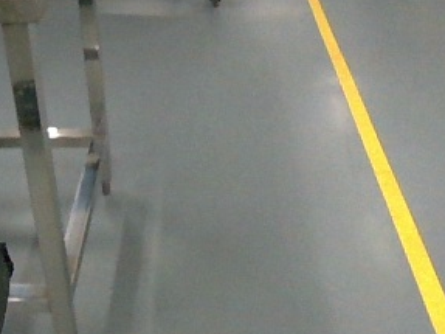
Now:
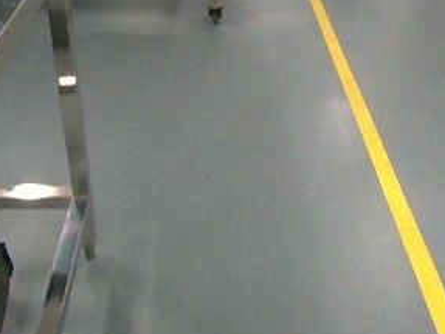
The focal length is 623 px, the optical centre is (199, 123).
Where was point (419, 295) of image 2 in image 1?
[389, 221]
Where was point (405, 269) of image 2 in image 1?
[378, 201]
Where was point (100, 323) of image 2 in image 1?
[116, 241]
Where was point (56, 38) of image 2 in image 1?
out of view
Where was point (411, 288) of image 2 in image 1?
[382, 215]
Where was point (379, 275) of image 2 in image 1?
[355, 206]
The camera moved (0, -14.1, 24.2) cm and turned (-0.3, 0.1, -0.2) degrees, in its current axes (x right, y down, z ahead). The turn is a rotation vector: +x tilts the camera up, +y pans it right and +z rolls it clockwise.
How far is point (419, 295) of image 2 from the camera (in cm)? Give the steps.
Same point in image 1: (389, 221)
Lens distortion: small
Without the rotation = (389, 221) rotated by (0.3, -0.1, 0.2) degrees = (387, 218)
Disparity in y = 218 - 295 = -77 px
Pixels from centre = 218 - 123 = 95 px
Depth = (focal length * move down - pixels from centre * move ahead) / disparity = (623 * (-14.1) - 95 * 24.2) / (-77) = (-8784.3 - 2299) / (-77) = -11083.3 / (-77) = 143.9 cm
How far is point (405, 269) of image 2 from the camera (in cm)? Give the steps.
Same point in image 1: (378, 201)
Lens distortion: small
Without the rotation = (378, 201) rotated by (0.3, -0.1, 0.2) degrees = (376, 198)
Disparity in y = 198 - 269 = -71 px
Pixels from centre = 198 - 123 = 75 px
Depth = (focal length * move down - pixels from centre * move ahead) / disparity = (623 * (-14.1) - 75 * 24.2) / (-71) = (-8784.3 - 1815) / (-71) = -10599.3 / (-71) = 149.3 cm
